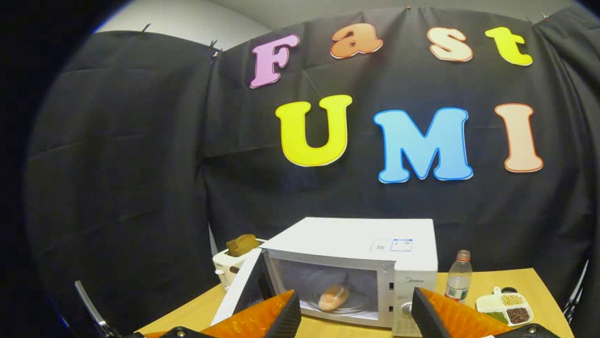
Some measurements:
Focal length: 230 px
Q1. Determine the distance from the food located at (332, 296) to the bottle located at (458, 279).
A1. approximately 30.9 centimetres

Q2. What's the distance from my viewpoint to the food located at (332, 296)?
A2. approximately 45.7 centimetres

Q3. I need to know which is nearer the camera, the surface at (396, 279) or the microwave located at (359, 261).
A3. the surface at (396, 279)

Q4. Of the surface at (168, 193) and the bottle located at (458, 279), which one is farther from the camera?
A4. the surface at (168, 193)

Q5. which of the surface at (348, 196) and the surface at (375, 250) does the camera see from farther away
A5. the surface at (348, 196)

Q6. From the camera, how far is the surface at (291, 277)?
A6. approximately 48.7 centimetres

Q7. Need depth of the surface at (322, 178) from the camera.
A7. approximately 86.2 centimetres

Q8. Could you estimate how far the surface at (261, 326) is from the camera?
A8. approximately 8.8 centimetres

